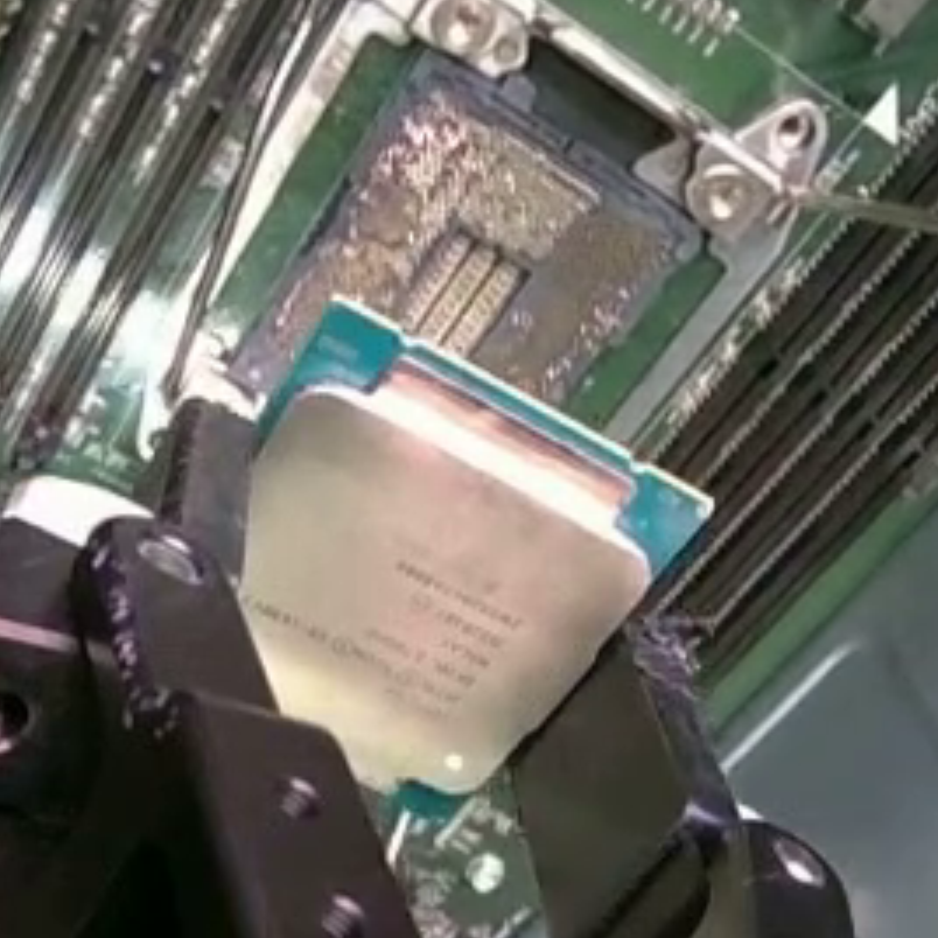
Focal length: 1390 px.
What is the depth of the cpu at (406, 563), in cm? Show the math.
Real size ≈ 4.3 cm
Edge pixels: (248, 472), (588, 668)
Size in the image = sqrt((588 - 248)^2 + (668 - 472)^2) = 392 px
Depth = focal length * real size / size in the image = 1390 * 4.3 / 392 = 15.2 cm
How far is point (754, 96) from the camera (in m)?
0.200
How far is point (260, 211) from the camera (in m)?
0.211
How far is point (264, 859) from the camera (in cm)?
7.9
